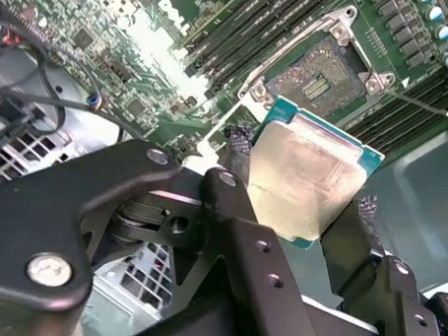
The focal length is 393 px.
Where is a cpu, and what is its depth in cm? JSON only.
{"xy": [311, 172], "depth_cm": 14.1}
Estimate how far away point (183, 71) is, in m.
0.291
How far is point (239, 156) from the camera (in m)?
0.132
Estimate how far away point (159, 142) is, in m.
0.325
